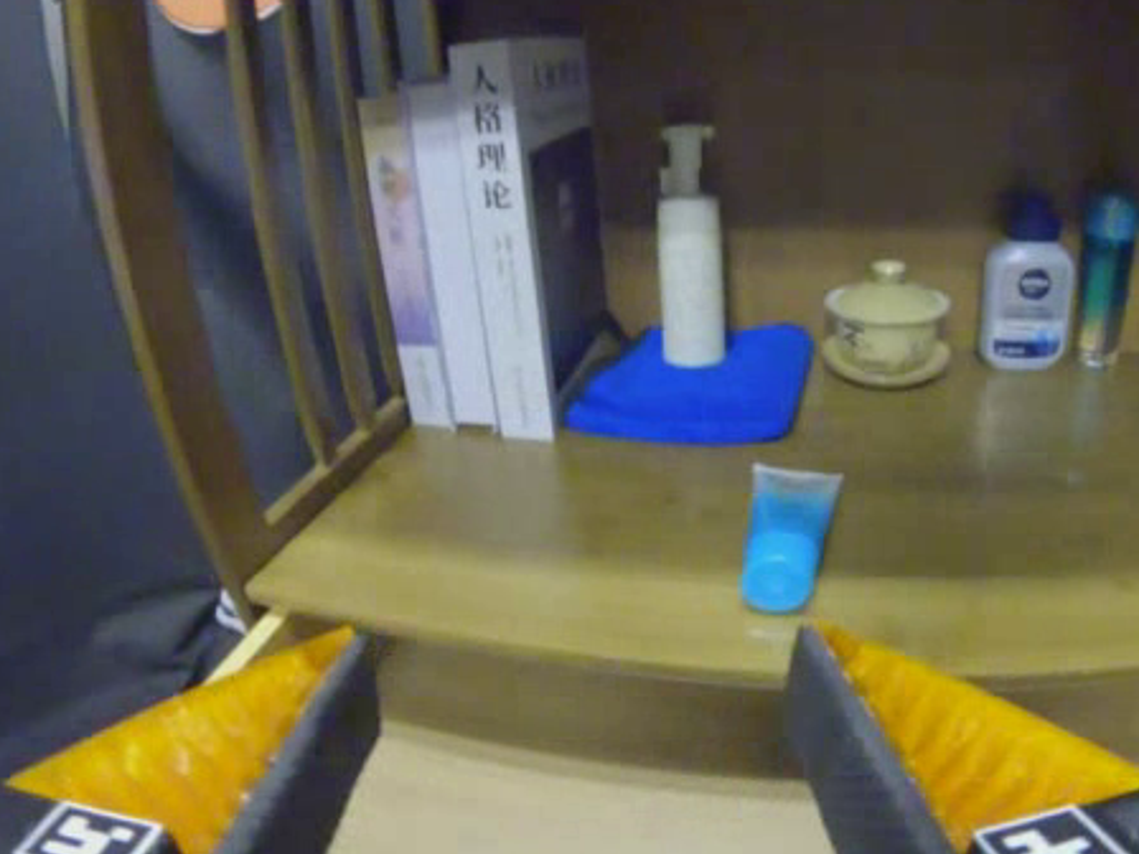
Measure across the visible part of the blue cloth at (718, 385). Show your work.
Actual span ~ 13.8 cm
Endpoints: (588, 385), (804, 385)
Apparent span = 804 - 588 = 216 px
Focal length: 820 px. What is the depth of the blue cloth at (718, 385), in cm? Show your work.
Depth = focal length * actual span / apparent span = 820 * 13.8 / 216 = 52.4 cm
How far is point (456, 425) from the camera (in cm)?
52.4
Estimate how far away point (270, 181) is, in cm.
39.4
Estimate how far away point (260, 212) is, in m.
0.396
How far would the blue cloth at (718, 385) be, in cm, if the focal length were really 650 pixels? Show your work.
Depth = focal length * actual span / apparent span = 650 * 13.8 / 216 = 41.5 cm
